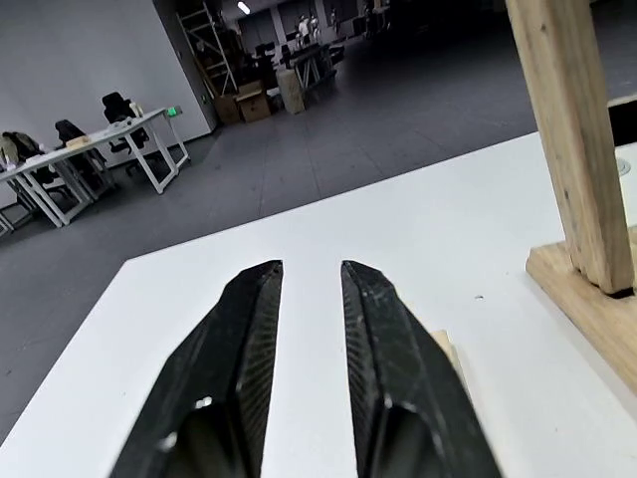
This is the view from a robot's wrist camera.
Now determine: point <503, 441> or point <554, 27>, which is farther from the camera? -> point <503, 441>
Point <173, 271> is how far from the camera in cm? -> about 45.4 centimetres
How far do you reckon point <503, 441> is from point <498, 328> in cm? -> about 8.6 centimetres
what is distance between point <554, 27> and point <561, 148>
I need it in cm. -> about 6.5 centimetres
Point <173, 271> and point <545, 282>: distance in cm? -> about 45.5 centimetres
